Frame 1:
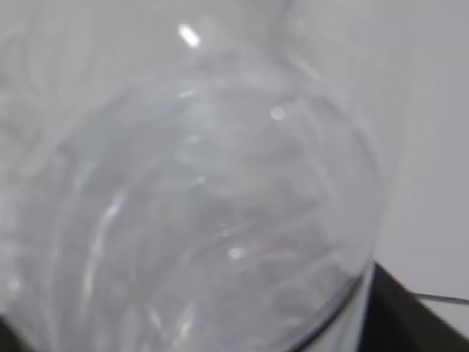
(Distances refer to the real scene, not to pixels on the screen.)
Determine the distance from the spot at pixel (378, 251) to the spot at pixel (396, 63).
11 cm
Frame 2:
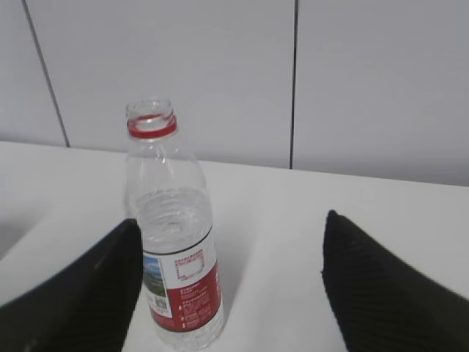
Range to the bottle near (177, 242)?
25 cm
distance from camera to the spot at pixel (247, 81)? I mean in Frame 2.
52 cm
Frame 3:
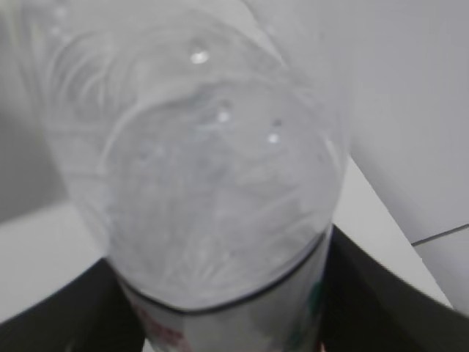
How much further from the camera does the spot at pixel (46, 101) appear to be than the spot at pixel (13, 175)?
3 cm
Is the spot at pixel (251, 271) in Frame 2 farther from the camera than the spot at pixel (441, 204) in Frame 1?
yes
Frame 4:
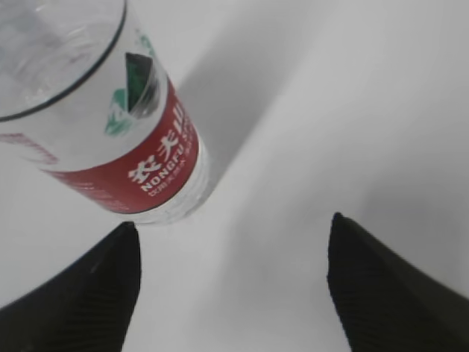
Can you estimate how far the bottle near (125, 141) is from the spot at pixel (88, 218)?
11 cm
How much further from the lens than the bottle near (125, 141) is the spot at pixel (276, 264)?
7 cm
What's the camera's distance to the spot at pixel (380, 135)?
21 cm
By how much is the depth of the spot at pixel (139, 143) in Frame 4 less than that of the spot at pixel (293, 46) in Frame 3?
22 cm
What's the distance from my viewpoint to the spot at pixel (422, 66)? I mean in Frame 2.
46 cm
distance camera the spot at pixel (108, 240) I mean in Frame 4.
10 cm
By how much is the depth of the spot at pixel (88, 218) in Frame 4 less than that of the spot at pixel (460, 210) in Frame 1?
10 cm
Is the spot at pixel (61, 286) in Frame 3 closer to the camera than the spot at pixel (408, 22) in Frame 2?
yes
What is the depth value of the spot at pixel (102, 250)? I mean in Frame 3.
22 cm
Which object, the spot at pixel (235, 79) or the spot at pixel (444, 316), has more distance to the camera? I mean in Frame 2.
the spot at pixel (235, 79)
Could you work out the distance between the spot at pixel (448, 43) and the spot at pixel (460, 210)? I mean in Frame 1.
9 cm
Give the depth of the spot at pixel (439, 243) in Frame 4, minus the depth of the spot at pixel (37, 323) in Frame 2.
12 cm
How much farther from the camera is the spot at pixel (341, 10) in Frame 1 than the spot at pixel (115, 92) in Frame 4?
22 cm
